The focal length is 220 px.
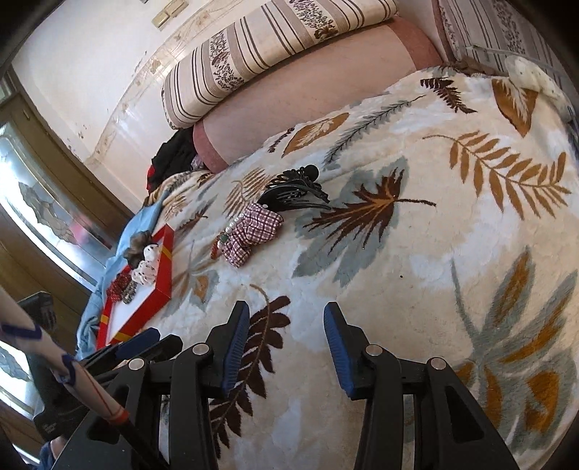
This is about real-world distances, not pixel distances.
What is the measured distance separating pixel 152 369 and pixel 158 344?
0.372 feet

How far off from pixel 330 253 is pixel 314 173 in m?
0.10

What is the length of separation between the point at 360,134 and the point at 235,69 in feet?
1.25

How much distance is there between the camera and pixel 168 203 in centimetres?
68.4

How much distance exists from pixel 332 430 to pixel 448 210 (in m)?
0.18

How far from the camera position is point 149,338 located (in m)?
0.20

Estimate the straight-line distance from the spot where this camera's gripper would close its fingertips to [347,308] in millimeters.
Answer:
49

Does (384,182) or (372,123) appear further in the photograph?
(372,123)

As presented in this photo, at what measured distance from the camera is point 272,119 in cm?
52.6

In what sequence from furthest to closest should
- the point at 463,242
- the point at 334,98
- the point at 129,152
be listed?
the point at 129,152 > the point at 334,98 > the point at 463,242

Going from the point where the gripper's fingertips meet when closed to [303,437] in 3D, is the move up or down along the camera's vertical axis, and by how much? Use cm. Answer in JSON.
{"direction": "down", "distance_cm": 8.5}

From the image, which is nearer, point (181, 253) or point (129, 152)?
point (181, 253)

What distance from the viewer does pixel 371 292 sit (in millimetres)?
148

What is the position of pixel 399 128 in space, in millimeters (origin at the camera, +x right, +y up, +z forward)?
(158, 168, 246)

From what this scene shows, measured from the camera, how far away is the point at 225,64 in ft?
1.36

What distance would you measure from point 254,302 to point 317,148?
269 millimetres

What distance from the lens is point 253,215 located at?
256mm

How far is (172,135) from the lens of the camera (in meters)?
0.86

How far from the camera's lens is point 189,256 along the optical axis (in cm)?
35.7

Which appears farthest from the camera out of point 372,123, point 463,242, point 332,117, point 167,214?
point 167,214

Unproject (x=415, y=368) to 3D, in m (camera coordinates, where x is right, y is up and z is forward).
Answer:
(0.052, -0.048, 0.069)

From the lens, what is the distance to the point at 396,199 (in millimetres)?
189

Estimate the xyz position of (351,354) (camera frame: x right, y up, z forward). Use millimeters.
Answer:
(26, -41, 77)

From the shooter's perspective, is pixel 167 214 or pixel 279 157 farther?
pixel 167 214

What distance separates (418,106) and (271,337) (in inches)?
15.23

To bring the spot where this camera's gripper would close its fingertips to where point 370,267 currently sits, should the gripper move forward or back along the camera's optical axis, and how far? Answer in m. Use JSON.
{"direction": "forward", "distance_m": 0.033}

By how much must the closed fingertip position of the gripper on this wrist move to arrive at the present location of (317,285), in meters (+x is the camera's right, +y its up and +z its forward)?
(0.025, 0.007, 0.051)
